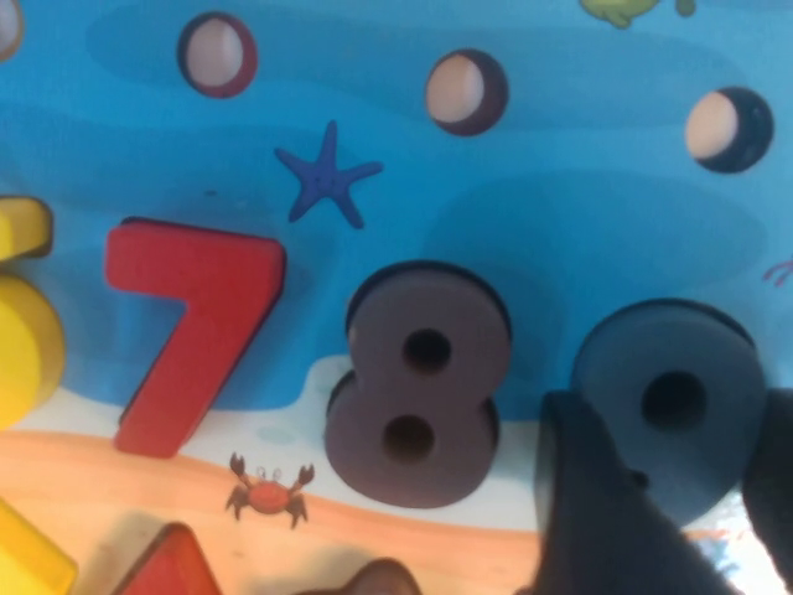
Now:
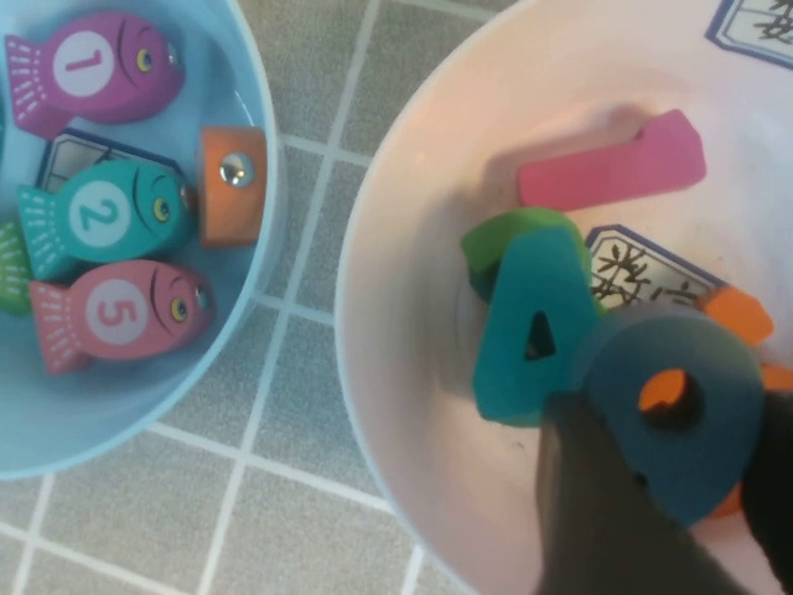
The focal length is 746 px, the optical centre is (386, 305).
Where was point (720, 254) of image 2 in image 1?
out of view
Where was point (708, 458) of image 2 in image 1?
out of view
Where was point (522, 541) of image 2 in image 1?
out of view
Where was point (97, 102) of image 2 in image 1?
out of view
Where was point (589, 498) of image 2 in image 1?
on the gripper
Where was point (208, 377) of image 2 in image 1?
out of view
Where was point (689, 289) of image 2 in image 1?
out of view
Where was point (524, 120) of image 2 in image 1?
out of view
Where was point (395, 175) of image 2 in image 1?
out of view
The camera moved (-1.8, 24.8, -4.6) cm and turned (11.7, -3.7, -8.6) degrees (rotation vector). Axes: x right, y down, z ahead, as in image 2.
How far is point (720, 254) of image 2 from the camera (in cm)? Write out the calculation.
Match in image 1: out of view, so can't triangulate
Depth ≈ 16.7 cm
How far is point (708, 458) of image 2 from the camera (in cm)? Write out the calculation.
Match in image 1: out of view, so can't triangulate
Depth ≈ 11.6 cm
